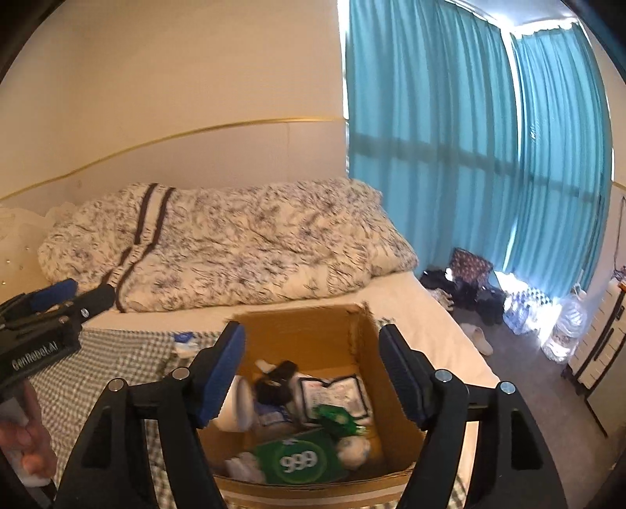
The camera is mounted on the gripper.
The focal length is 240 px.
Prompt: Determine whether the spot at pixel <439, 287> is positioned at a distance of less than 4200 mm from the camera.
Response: Yes.

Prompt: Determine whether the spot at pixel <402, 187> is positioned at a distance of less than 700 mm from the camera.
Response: No.

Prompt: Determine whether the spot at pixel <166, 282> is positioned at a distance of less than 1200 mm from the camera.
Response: Yes.

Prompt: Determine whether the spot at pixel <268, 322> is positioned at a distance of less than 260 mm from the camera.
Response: No.

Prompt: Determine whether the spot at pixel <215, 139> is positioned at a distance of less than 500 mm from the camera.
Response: No.

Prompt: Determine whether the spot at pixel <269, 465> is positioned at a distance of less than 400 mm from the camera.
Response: Yes.

